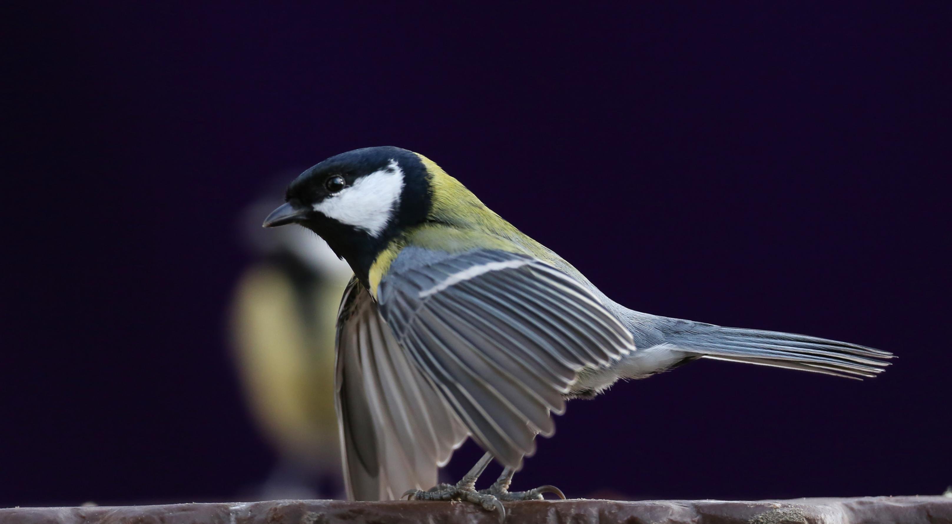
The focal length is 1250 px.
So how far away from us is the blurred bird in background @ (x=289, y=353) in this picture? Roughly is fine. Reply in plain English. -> In this image, the depth of the blurred bird in background @ (x=289, y=353) is roughly 0.38 metres.
